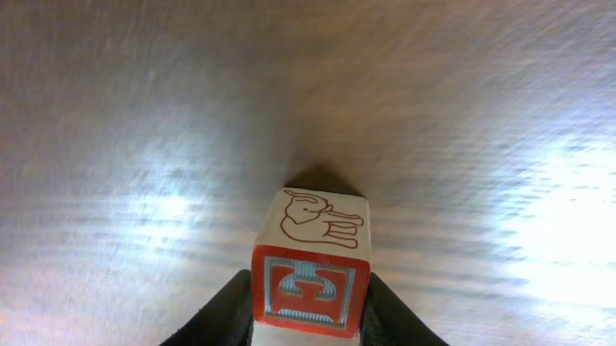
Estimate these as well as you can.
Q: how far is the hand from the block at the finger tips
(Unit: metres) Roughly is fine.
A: ~0.02m.
